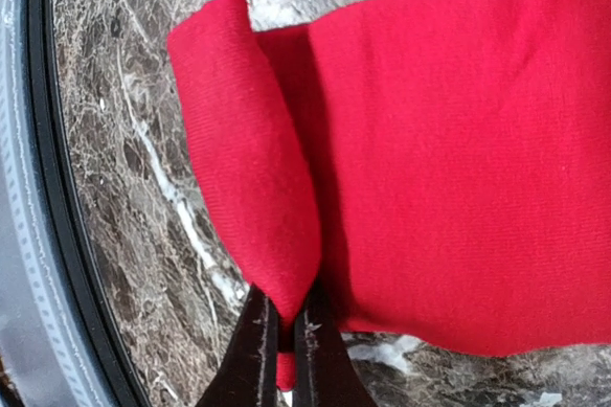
### The red sock located at column 435, row 131, left of the hand or right of it? Use a full sentence.
Aligning the TCP with the red sock located at column 435, row 131 requires a shift to the right.

### What is the forward (approach-axis) distance from the jaw tips to the red sock located at column 435, row 131? Use a full sentence.
The along-axis distance from the fingertips to the red sock located at column 435, row 131 works out to 0.7 cm.

